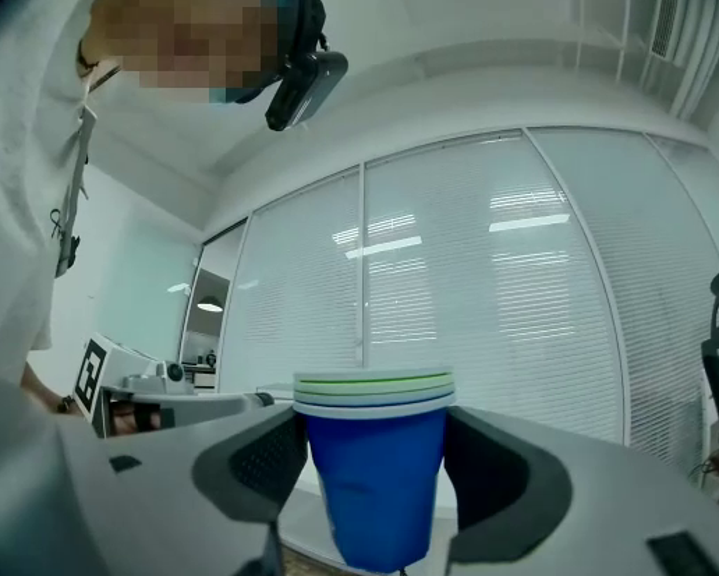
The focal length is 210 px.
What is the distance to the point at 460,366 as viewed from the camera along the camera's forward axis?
0.725 m

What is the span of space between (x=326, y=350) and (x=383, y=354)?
0.293m

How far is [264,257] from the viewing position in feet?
4.813

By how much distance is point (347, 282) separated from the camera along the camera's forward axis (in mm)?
1088

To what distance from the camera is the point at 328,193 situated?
143.0 centimetres

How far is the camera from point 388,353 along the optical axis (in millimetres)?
868

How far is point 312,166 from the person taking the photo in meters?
1.619

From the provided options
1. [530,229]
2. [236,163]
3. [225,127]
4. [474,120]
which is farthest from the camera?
[236,163]

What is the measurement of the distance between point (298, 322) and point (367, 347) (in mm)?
431

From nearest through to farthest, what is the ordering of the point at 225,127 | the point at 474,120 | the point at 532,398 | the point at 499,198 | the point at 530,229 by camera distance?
the point at 532,398
the point at 530,229
the point at 499,198
the point at 474,120
the point at 225,127

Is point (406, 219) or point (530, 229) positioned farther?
point (406, 219)

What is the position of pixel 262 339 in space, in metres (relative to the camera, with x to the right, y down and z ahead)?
(-0.588, 0.305, 1.197)

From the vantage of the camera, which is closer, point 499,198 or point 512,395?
point 512,395

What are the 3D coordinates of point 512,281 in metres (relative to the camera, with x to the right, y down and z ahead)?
(0.627, -0.037, 0.746)

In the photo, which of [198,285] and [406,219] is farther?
[198,285]

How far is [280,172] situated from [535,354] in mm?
2273

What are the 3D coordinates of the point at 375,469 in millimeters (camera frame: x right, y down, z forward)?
(5, 64, 60)

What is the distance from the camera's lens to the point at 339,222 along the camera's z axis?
127.4cm

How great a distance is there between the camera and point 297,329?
111.7 centimetres

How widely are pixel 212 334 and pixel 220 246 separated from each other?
3.280ft

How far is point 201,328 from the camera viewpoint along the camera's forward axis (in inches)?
81.94

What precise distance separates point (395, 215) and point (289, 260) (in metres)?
0.718

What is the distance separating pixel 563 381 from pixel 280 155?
2744 mm
